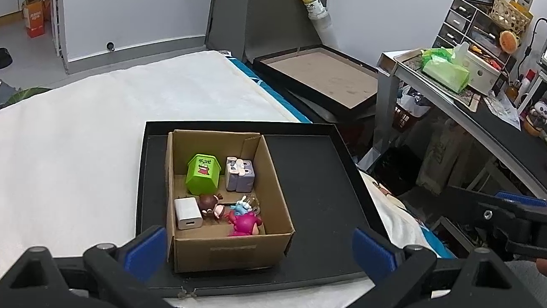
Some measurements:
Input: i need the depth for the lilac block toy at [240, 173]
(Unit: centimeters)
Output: Approximately 52.2 cm
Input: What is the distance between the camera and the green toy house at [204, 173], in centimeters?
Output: Approximately 49.4 cm
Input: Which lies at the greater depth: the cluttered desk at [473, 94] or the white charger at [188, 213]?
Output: The cluttered desk
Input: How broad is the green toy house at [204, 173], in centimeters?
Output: Approximately 5.3 cm
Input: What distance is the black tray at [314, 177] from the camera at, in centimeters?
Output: Approximately 62.2 cm
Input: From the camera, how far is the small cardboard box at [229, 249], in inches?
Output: Approximately 15.1 in
